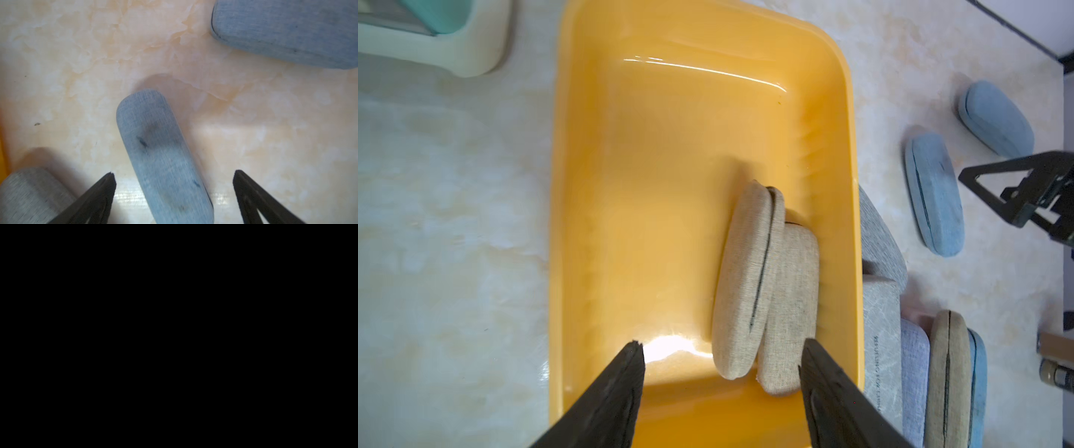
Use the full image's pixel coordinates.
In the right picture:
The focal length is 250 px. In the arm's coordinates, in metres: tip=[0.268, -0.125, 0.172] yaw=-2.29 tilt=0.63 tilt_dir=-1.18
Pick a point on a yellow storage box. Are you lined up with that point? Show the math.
Yellow storage box: pixel (668, 155)
Spot straight below the gripper: (668, 287)
Gap right in the image ≈ -0.001 m
Gap up in the image ≈ 0.120 m
Image right, in the arm's axes = (cos(yaw), sin(yaw)) = (cos(-2.29), sin(-2.29)) = (-0.659, -0.752)
Image up, in the arm's axes = (-sin(yaw), cos(yaw)) = (0.752, -0.659)
Move = gap right × image right + gap up × image up = -0.001 × (-0.659, -0.752) + 0.120 × (0.752, -0.659) = (0.091, -0.078) m
Goal = tip + move = (0.268, -0.125) + (0.091, -0.078) = (0.359, -0.203) m
Distance to move = √(0.091² + (-0.078)²) = 0.120 m
Lined up (within 0.02 m)? 0.120 ≥ 0.02, so no
